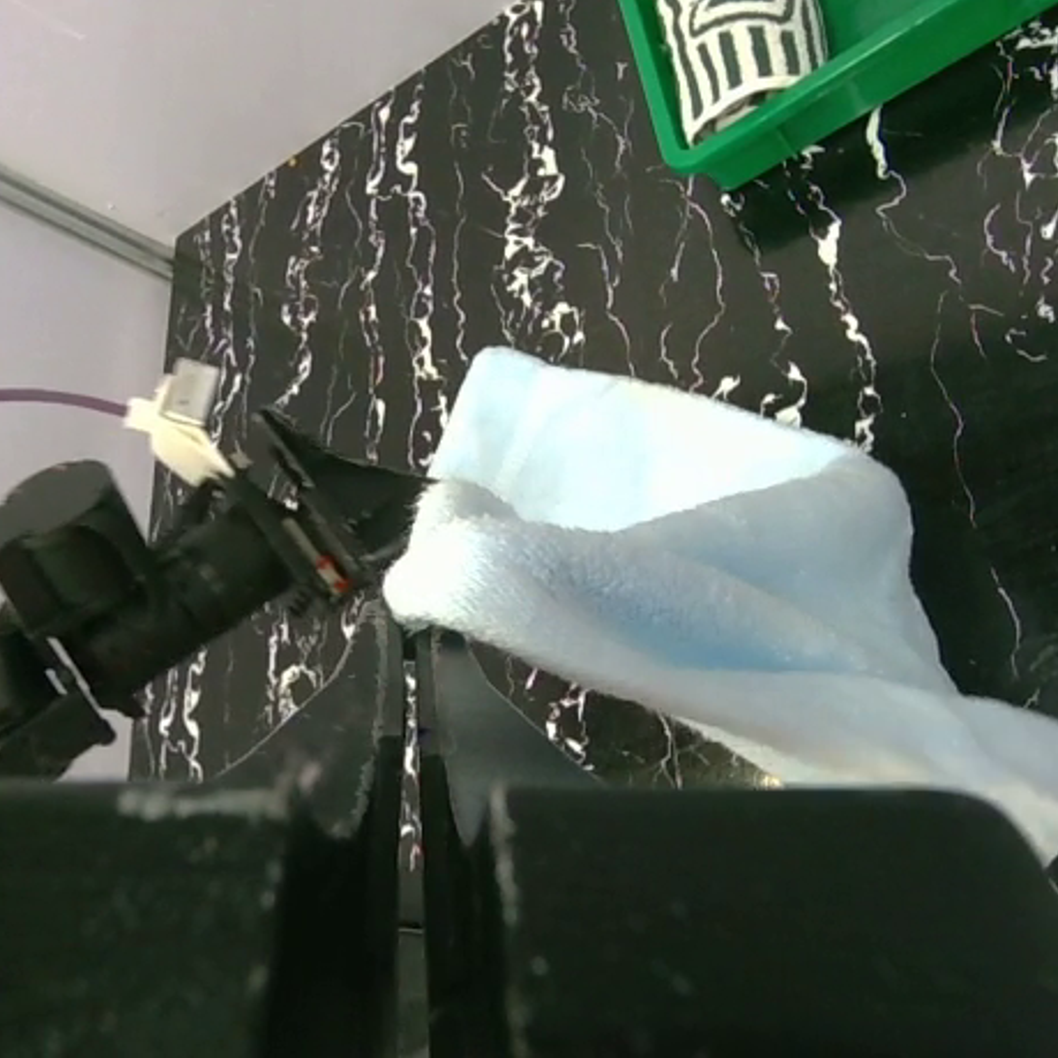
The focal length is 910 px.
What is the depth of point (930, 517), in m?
0.464
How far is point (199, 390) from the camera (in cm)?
49.7
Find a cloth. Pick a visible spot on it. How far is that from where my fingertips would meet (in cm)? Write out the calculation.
Where the fingertips would meet: pixel (411, 632), depth: about 14.9 cm
Cloth: pixel (743, 19), depth: about 51.3 cm
Forward = object depth - fingertip depth = 51.3 - 14.9 = 36.4 cm
Right of the fingertips: about 18.6 cm
Down from the fingertips: about -30.3 cm
Total distance = sqrt(forward^2 + right^2 + down^2) = sqrt(36.4^2 + 18.6^2 + (-30.3)^2) = 50.9 cm
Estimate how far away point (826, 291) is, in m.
0.530
